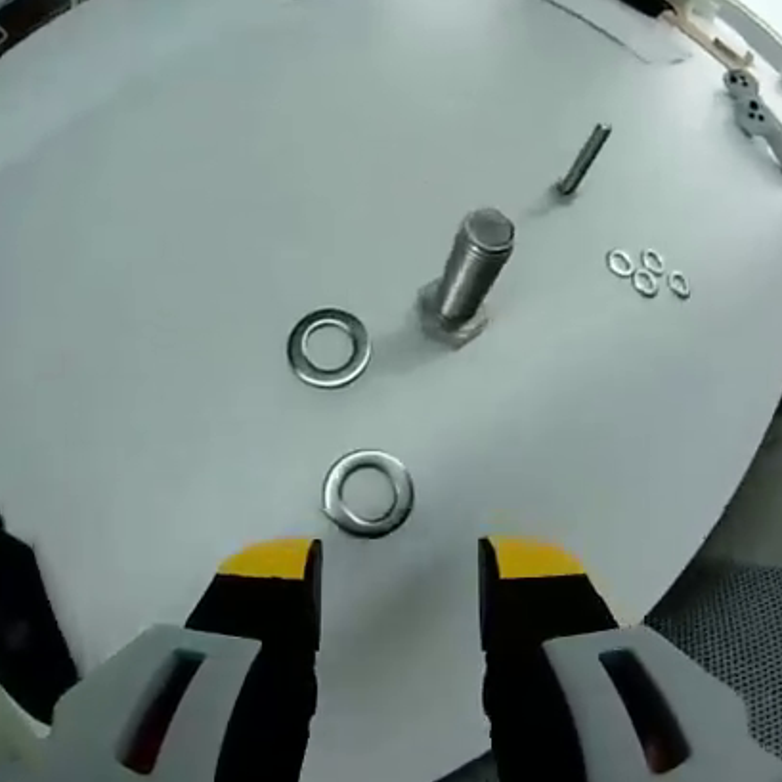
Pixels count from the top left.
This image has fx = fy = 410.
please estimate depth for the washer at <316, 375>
Looks like 16.9 cm.

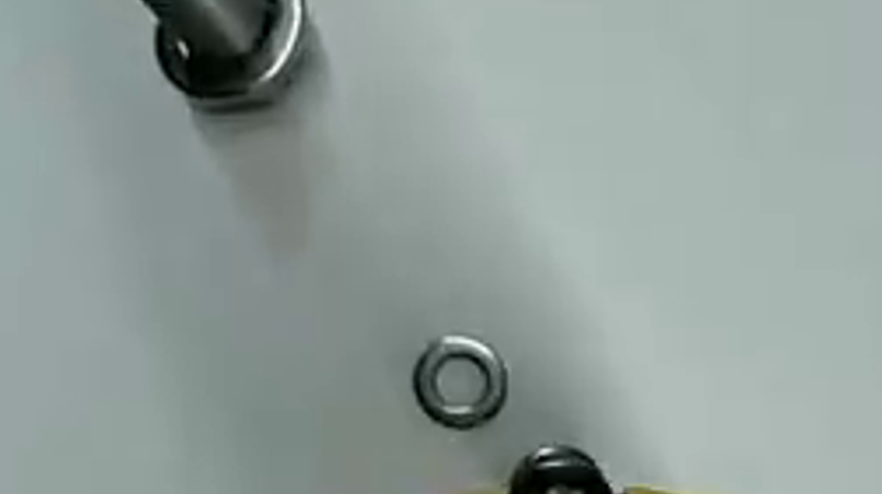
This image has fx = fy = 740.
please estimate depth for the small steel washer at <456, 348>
Looks like 15.2 cm.

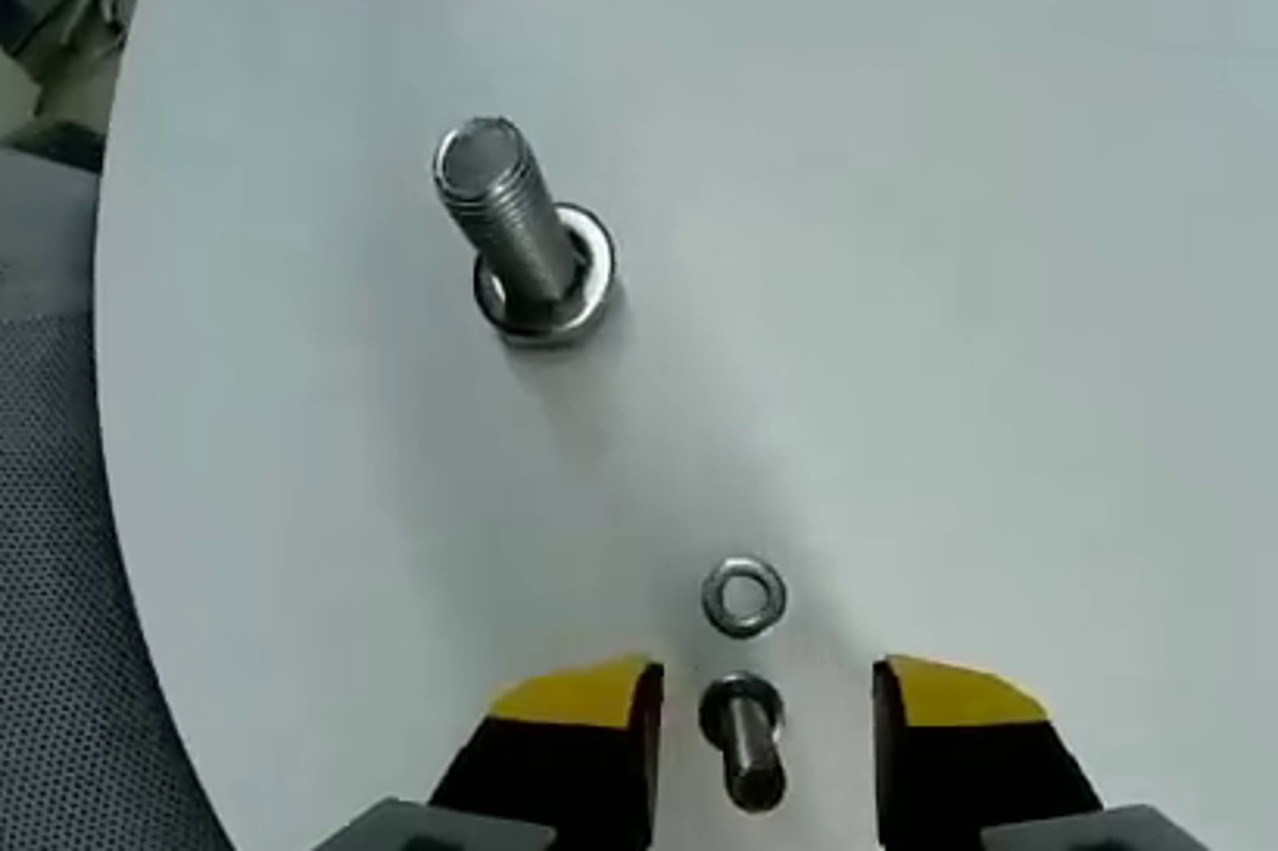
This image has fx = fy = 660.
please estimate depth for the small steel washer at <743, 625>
Looks like 15.0 cm.

